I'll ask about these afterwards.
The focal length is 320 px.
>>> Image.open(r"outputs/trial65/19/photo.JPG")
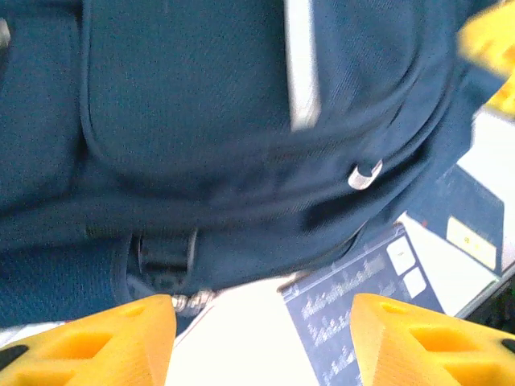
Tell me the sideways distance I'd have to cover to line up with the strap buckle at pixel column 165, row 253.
4.1 cm to the left
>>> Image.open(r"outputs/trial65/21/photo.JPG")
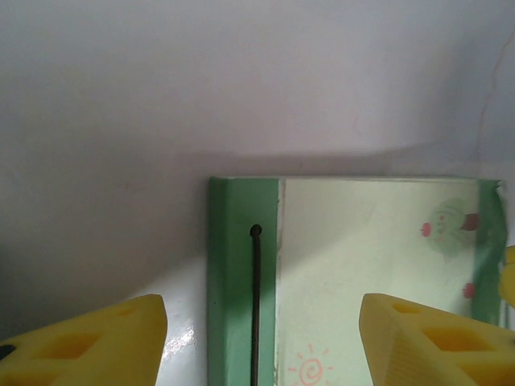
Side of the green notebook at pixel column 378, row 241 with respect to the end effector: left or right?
Right
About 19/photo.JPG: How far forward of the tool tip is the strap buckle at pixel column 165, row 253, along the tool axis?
Roughly 4.0 cm
